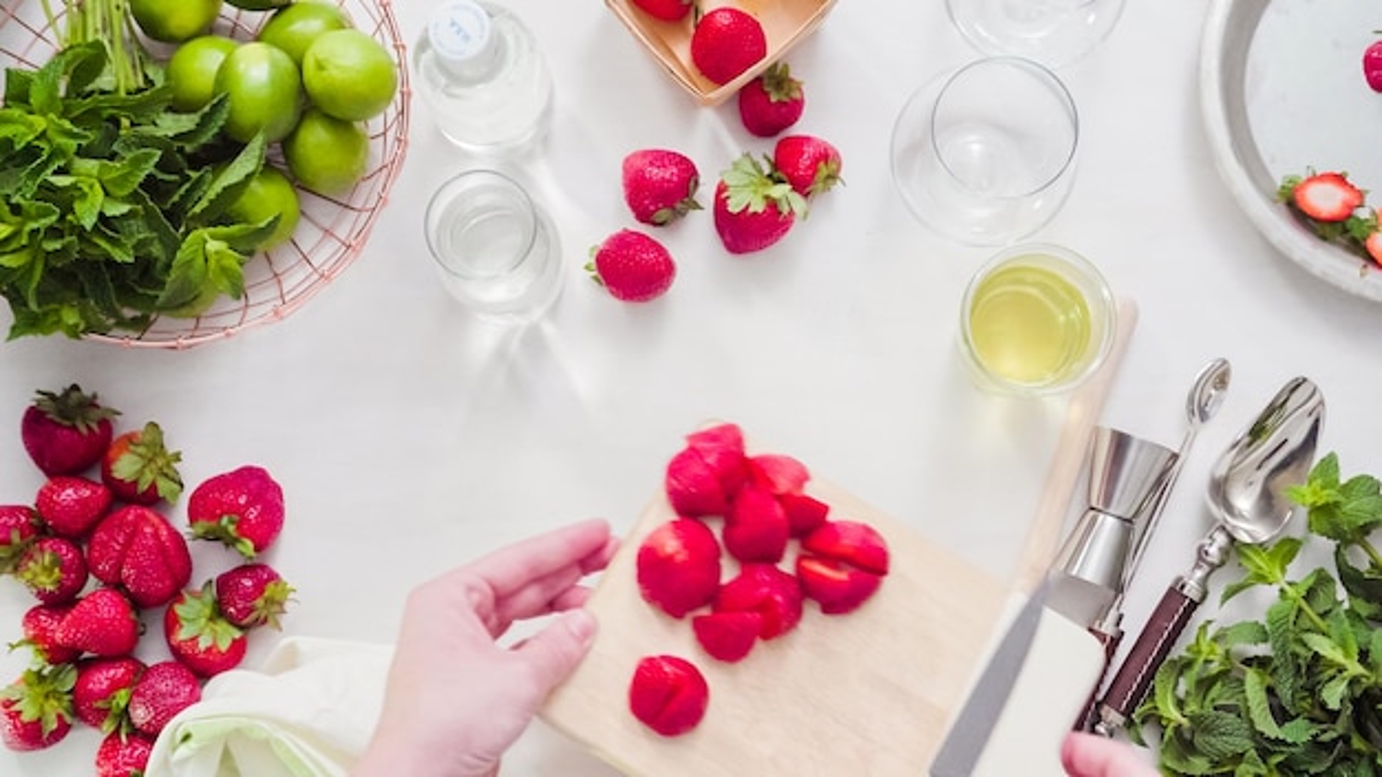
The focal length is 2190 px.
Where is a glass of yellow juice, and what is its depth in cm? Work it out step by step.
Position in the image: (1036, 321)
Edge pixels: (970, 365), (1102, 277)
Size in the image = √((1102 - 970)² + (365 - 277)²) = 159 px
Real size ≈ 6.7 cm
Distance = focal length · real size / size in the image = 2190 · 6.7 / 159 = 92.3 cm
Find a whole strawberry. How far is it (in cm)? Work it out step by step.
Position in the image: (140, 555)
Edge pixels: (98, 524), (182, 586)
Size in the image = √((182 - 98)² + (586 - 524)²) = 104 px
Real size ≈ 4.4 cm
Distance = focal length · real size / size in the image = 2190 · 4.4 / 104 = 92.7 cm
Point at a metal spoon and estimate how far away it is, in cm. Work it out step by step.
Position in the image: (1237, 519)
Edge pixels: (1100, 731), (1316, 387)
Size in the image = √((1316 - 1100)² + (731 - 387)²) = 406 px
Real size ≈ 17.2 cm
Distance = focal length · real size / size in the image = 2190 · 17.2 / 406 = 92.8 cm
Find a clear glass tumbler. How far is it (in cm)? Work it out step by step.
Position in the image: (987, 151)
Edge pixels: (915, 215), (1060, 82)
Size in the image = √((1060 - 915)² + (215 - 82)²) = 197 px
Real size ≈ 8.6 cm
Distance = focal length · real size / size in the image = 2190 · 8.6 / 197 = 95.6 cm
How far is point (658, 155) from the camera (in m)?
0.942
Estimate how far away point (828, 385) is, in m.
0.951
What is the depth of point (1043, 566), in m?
0.921
